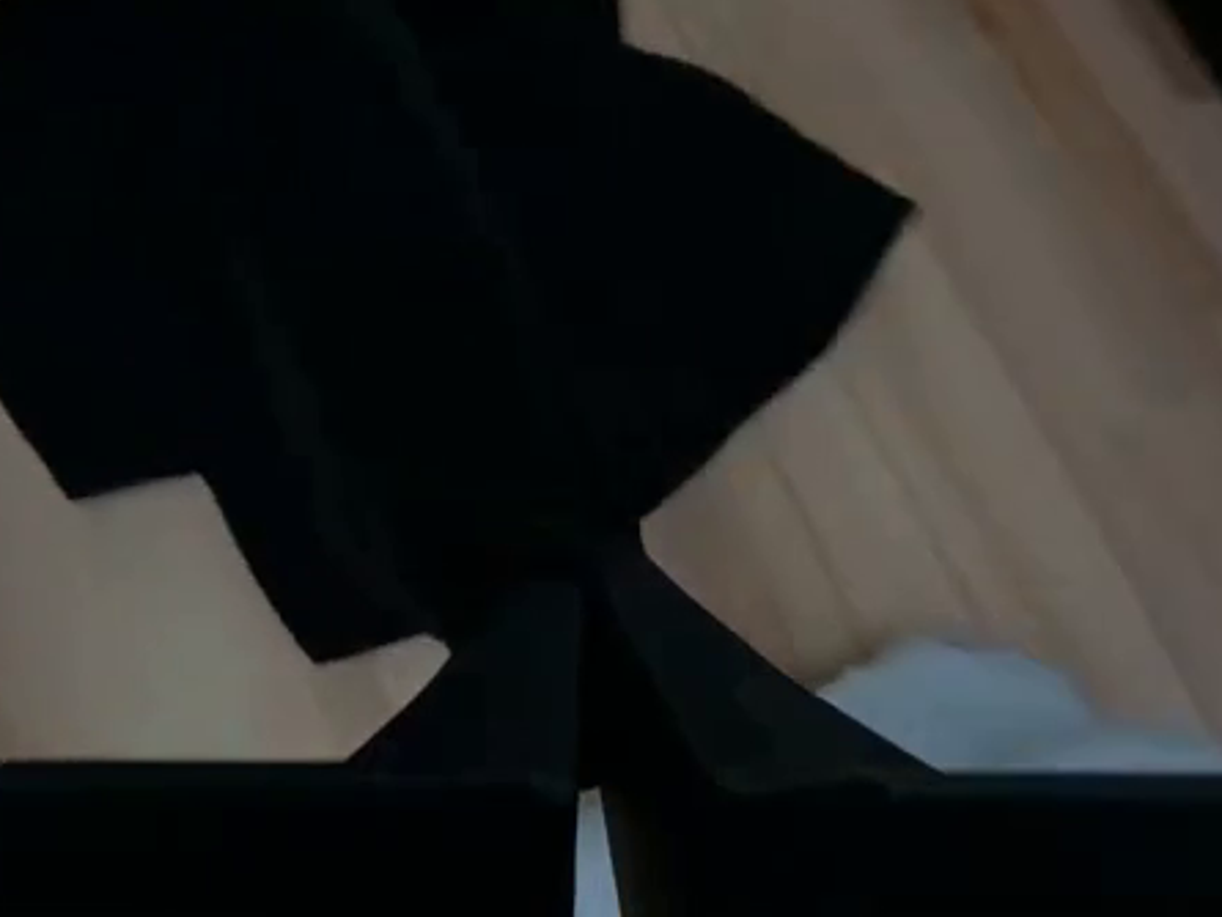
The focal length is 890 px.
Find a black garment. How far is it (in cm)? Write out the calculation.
Position in the image: (361, 248)
Edges: (48, 463), (617, 18)
Apparent size = √((617 − 48)² + (463 − 18)²) = 722 px
Actual size ≈ 27.4 cm
Distance = focal length × actual size ÷ apparent size = 890 × 27.4 ÷ 722 = 33.8 cm
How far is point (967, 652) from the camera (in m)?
0.292
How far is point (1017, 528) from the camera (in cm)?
31.0
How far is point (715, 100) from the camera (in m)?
0.341
